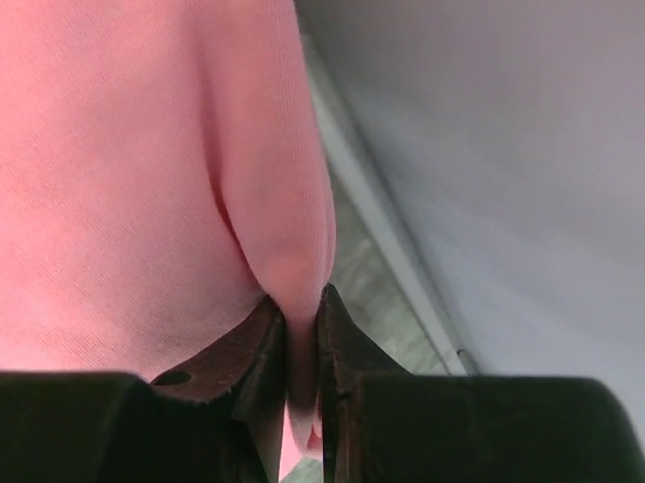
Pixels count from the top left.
Pixel (292, 259) and pixel (519, 423): which one is nearer to the camera? Reply in plain English. -> Pixel (519, 423) is closer to the camera.
Pixel (460, 68) and pixel (71, 43): which one is nearer to the camera? Reply in plain English. -> Pixel (71, 43) is closer to the camera.
Pixel (407, 16) and pixel (211, 319): which one is nearer to the camera? Reply in plain English. -> Pixel (407, 16) is closer to the camera.
